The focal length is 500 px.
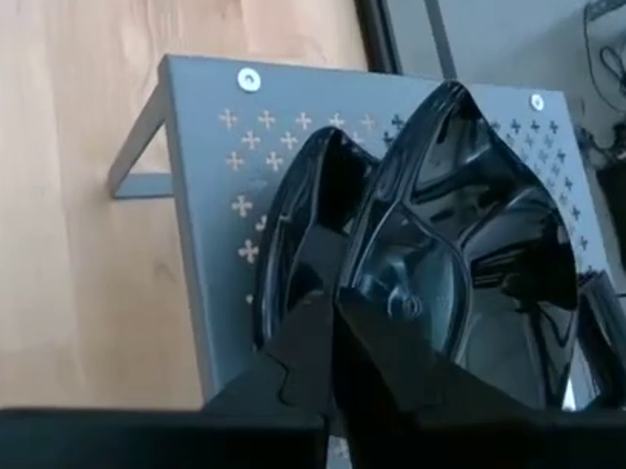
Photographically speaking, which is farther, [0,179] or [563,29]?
[563,29]

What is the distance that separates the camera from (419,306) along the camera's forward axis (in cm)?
12.5

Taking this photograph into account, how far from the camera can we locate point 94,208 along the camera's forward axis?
289 millimetres

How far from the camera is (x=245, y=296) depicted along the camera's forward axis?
6.43 inches

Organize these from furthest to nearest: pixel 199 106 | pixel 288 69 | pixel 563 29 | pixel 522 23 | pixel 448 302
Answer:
1. pixel 563 29
2. pixel 522 23
3. pixel 288 69
4. pixel 199 106
5. pixel 448 302

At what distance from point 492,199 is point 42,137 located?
0.257 m

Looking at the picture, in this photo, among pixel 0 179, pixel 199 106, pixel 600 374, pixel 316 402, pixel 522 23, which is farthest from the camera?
pixel 522 23

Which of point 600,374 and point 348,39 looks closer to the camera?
point 600,374

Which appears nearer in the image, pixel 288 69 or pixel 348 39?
pixel 288 69

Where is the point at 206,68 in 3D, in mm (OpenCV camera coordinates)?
(-38, -60, 175)

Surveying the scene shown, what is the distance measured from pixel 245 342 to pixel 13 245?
179 mm

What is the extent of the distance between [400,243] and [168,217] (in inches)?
8.67

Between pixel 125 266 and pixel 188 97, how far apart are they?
15.8cm

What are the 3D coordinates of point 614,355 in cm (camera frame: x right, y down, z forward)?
(12.5, 5.1, 21.7)

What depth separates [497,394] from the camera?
0.207ft

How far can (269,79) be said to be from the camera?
187mm

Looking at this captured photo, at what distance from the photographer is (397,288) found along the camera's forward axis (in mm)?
122

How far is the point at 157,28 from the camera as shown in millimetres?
333

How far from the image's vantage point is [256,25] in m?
0.376

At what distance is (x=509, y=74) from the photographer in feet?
6.565

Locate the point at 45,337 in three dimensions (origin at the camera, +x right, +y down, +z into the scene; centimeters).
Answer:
(-14.7, 5.7, 26.3)

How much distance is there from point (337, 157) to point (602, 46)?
280.1cm

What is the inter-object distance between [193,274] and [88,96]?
199 mm
